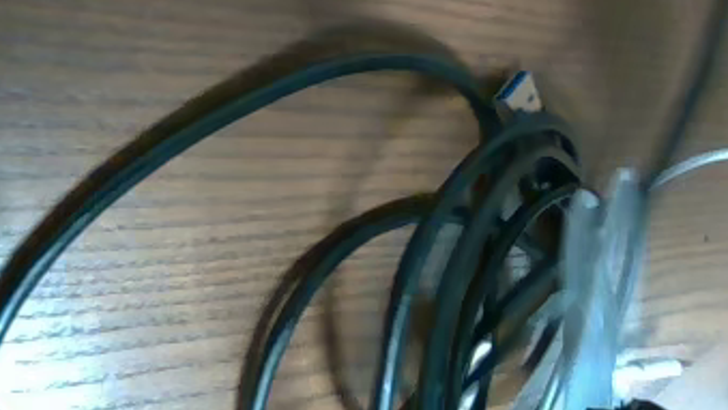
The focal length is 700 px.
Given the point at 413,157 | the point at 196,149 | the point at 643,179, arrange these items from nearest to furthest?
1. the point at 196,149
2. the point at 413,157
3. the point at 643,179

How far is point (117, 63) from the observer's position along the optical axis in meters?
0.119

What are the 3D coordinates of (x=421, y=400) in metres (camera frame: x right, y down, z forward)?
(0.014, 0.049, 0.175)

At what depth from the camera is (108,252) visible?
0.421 ft

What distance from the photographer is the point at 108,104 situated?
0.120 meters

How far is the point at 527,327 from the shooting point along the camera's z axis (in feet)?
0.667

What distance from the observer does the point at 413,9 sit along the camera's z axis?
0.156 meters

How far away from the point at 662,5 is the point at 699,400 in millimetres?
199

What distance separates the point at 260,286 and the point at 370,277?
0.104 feet

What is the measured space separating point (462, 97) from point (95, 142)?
9.1 cm

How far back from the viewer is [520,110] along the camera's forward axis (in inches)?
7.41

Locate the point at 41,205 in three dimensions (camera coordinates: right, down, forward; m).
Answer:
(-0.056, 0.000, 0.118)

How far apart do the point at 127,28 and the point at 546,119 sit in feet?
0.384

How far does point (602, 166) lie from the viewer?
0.223 meters

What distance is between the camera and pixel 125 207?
0.419 feet

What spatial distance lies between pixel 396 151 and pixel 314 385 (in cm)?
6.1

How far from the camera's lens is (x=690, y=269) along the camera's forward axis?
28.3cm

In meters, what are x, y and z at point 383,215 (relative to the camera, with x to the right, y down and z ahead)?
(0.004, 0.003, 0.170)

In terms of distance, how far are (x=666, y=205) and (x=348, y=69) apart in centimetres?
15.6

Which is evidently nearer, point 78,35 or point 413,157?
point 78,35

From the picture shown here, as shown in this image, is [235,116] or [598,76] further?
[598,76]

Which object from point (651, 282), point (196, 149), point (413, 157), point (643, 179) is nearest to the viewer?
point (196, 149)

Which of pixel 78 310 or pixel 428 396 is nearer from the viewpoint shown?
pixel 78 310
